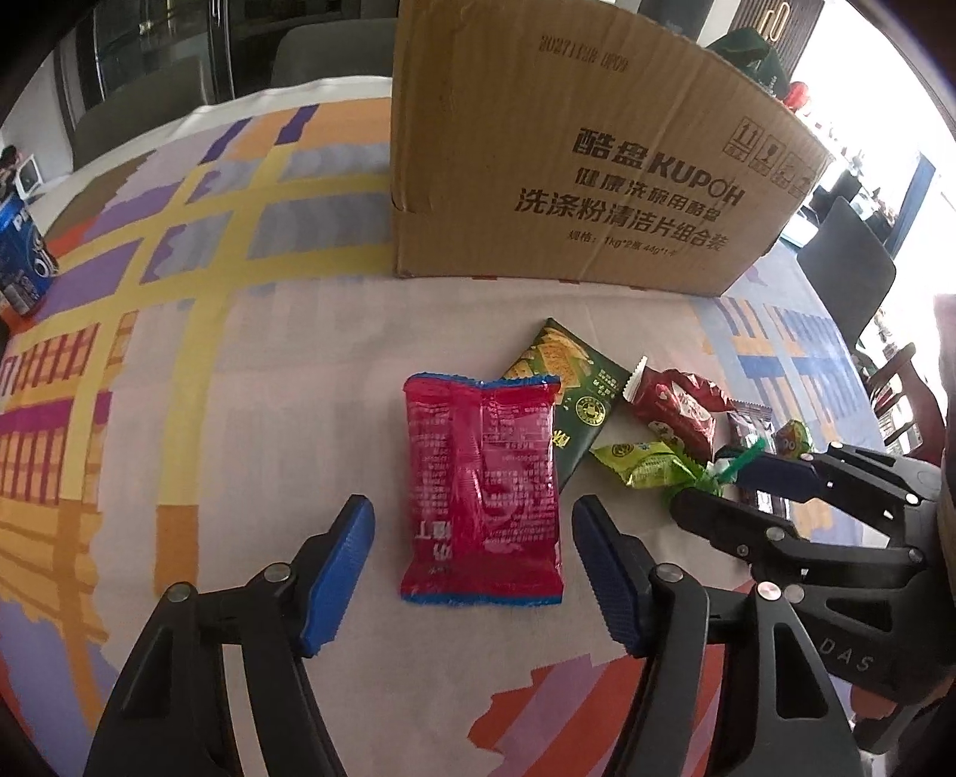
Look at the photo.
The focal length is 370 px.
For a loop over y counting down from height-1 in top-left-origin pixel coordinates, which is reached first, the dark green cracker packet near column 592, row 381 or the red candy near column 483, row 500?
The red candy.
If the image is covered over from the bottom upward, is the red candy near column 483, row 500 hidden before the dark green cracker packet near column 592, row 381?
Yes.
